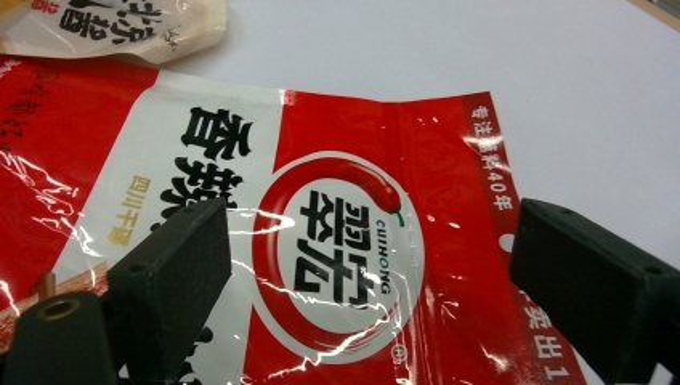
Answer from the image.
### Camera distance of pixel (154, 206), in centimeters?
12.1 centimeters

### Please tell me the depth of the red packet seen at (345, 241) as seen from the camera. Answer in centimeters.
13.2 centimeters

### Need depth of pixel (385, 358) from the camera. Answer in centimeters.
11.1 centimeters

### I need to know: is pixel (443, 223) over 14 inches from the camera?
Nope

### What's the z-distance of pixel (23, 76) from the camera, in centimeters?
13.2 centimeters

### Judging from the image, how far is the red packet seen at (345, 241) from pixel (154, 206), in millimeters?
69 millimeters

